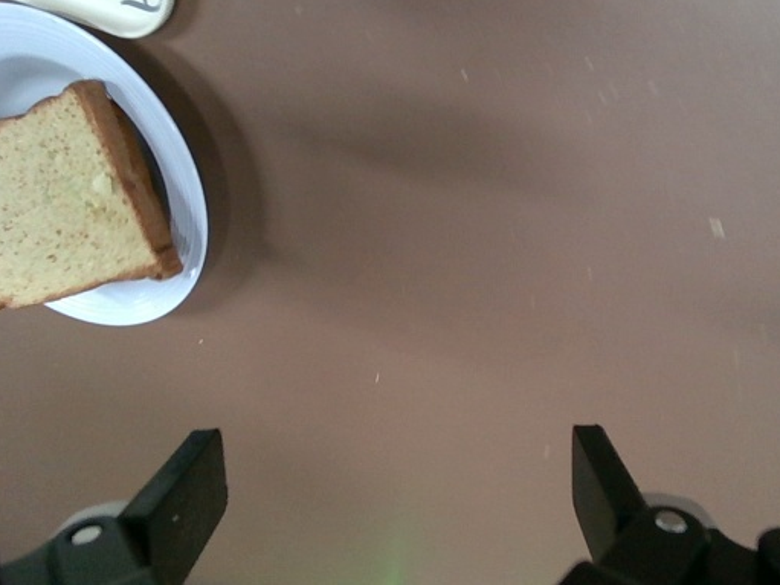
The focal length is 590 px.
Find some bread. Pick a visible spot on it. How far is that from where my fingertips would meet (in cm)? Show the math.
Where the fingertips would meet: pixel (399, 436), depth ≈ 16.4 cm
Bread: pixel (57, 217), depth ≈ 34.7 cm
Ahead = object depth − fingertip depth = 34.7 − 16.4 = 18.3 cm
Right of the fingertips ≈ -21.5 cm
Down from the fingertips ≈ -6.2 cm
Total distance = √(ahead² + right² + down²) = √(18.3² + (-21.5)² + (-6.2)²) = 28.9 cm
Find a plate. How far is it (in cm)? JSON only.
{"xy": [12, 54], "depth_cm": 35.7}
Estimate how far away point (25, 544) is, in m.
0.681
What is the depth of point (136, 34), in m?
0.347
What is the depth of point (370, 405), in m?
0.442
